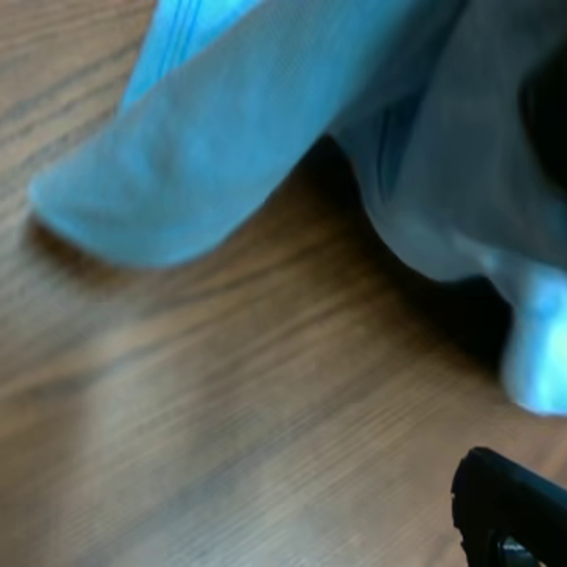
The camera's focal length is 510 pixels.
* **estimated depth of the fabric at [145, 205]:** 18 centimeters.
* **the fabric at [145, 205] left or right of hand:** Left.
* **Vertical direction from the gripper's centerline to the fabric at [145, 205] in wrist view:** Up.
